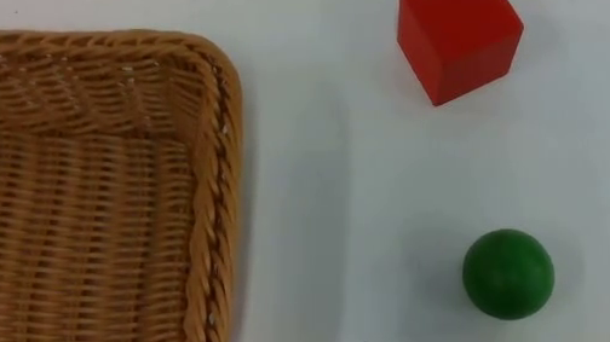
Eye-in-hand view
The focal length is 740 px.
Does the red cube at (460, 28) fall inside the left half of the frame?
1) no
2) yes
1)
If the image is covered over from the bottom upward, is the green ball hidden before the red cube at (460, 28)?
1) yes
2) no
1)
